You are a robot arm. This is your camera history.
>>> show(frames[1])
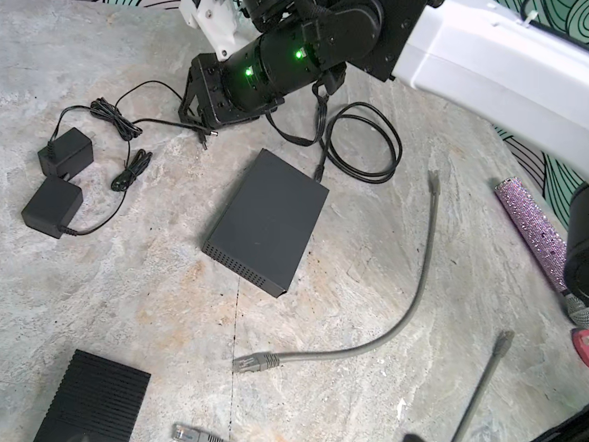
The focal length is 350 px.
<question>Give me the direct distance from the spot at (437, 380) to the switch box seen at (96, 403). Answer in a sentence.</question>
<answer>Between the spot at (437, 380) and the switch box seen at (96, 403), the distance is 37.1 centimetres.</answer>
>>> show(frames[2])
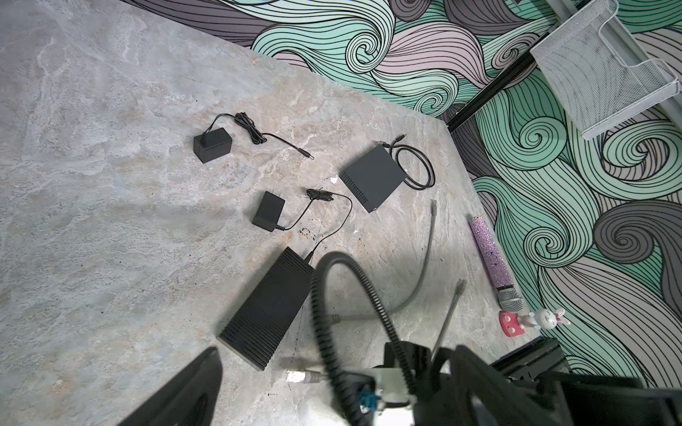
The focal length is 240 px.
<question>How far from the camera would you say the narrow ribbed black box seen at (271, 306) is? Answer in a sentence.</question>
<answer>Measured from the camera, the narrow ribbed black box seen at (271, 306) is 31.8 centimetres away.</answer>
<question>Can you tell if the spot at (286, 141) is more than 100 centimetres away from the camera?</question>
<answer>no</answer>
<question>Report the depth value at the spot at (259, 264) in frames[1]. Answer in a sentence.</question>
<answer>Judging by eye, the spot at (259, 264) in frames[1] is 38.3 centimetres from the camera.</answer>
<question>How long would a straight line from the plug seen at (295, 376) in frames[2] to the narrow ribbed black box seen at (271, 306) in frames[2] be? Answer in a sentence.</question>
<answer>distance from the plug seen at (295, 376) in frames[2] to the narrow ribbed black box seen at (271, 306) in frames[2] is roughly 9.5 centimetres</answer>
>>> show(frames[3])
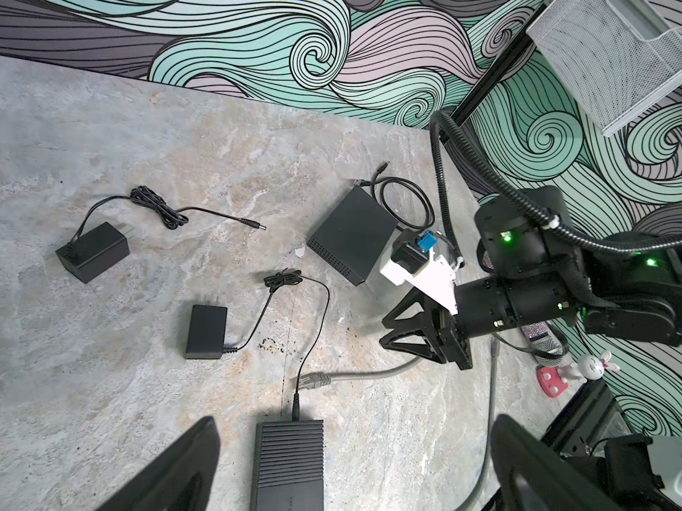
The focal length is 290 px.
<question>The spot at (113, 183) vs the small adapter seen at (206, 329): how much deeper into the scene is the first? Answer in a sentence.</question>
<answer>The camera's distance to the spot at (113, 183) is greater than its distance to the small adapter seen at (206, 329) by 5.8 centimetres.</answer>
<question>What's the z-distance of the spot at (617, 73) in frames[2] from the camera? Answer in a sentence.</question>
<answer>The distance between the lens and the spot at (617, 73) in frames[2] is 52.5 centimetres.</answer>
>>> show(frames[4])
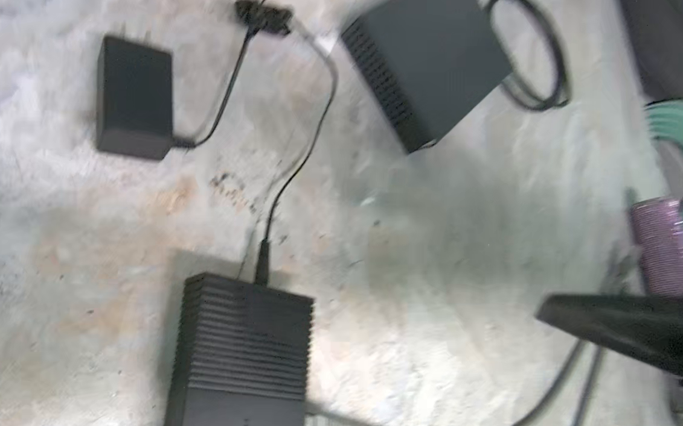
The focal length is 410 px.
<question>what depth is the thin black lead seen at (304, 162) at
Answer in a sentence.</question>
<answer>The camera is separated from the thin black lead seen at (304, 162) by 27.0 centimetres.</answer>
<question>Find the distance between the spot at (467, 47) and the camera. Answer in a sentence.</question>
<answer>The spot at (467, 47) appears at a camera distance of 39.0 centimetres.</answer>
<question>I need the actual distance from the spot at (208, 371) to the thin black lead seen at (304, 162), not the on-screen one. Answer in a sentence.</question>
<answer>The segment joining the spot at (208, 371) and the thin black lead seen at (304, 162) has a length of 14.3 centimetres.</answer>
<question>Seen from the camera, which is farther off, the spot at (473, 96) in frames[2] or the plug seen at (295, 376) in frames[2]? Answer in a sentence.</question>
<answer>Comparing the spot at (473, 96) in frames[2] with the plug seen at (295, 376) in frames[2], the object at greater depth is the spot at (473, 96) in frames[2].</answer>
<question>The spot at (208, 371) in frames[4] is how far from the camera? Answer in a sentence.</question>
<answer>Looking through the camera, the spot at (208, 371) in frames[4] is about 17.1 centimetres away.</answer>
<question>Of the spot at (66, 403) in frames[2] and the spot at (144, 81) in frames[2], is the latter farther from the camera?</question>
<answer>yes</answer>
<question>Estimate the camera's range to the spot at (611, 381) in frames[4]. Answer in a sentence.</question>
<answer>The spot at (611, 381) in frames[4] has a depth from the camera of 44.9 centimetres.</answer>
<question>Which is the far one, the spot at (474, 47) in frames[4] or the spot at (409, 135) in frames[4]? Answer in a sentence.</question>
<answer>From the camera's viewpoint, the farther of the spot at (474, 47) in frames[4] and the spot at (409, 135) in frames[4] is the spot at (474, 47) in frames[4].</answer>
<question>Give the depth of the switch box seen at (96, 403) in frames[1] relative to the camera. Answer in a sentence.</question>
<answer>In camera coordinates, the switch box seen at (96, 403) in frames[1] has a depth of 25.4 centimetres.</answer>
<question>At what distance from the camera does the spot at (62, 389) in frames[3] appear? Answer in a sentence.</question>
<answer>In camera coordinates, the spot at (62, 389) in frames[3] has a depth of 25.9 centimetres.</answer>
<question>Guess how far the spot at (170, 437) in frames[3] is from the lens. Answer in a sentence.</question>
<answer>The spot at (170, 437) in frames[3] is at a depth of 27.4 centimetres.</answer>
